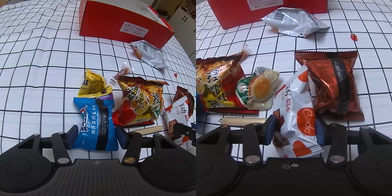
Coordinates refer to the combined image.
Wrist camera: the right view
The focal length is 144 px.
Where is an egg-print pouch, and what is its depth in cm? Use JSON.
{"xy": [258, 88], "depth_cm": 18.9}
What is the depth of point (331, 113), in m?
0.169
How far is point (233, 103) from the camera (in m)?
0.188
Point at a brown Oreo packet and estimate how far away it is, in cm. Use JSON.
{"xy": [333, 88], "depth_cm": 15.1}
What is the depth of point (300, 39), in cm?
27.1
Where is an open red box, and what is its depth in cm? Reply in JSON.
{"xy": [268, 1], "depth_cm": 27.7}
